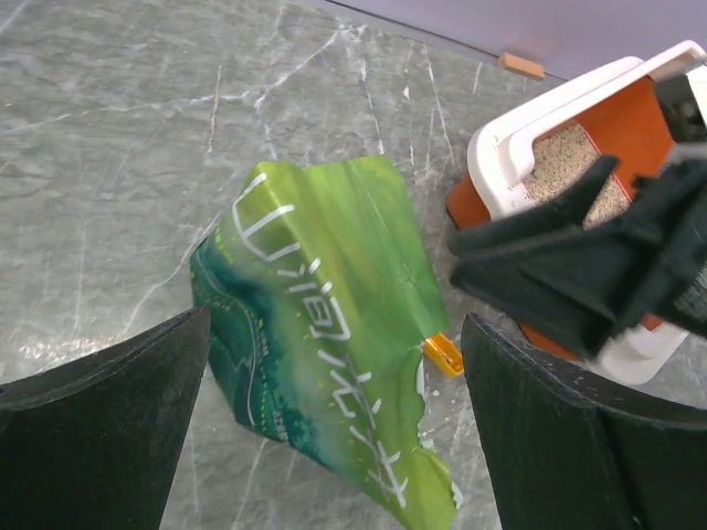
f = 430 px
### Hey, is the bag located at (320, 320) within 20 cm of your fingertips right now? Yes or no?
Yes.

